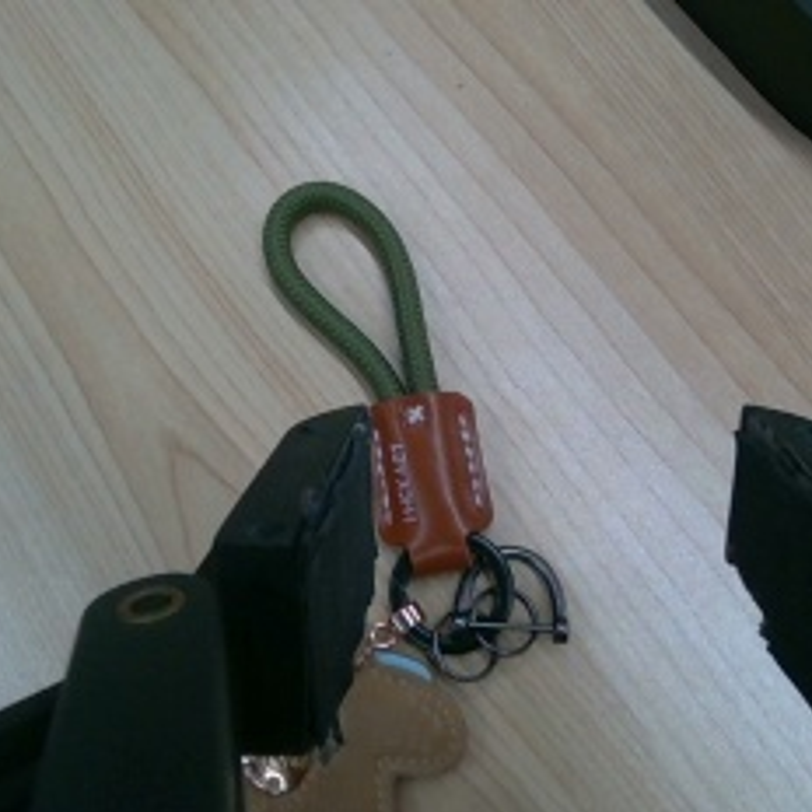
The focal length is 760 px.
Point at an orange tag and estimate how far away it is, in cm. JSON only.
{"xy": [435, 509], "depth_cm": 16.8}
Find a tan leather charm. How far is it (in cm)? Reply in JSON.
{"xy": [400, 712], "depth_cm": 16.2}
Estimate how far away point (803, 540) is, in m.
0.083
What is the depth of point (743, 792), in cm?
16.5
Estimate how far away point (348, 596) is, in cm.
8.6
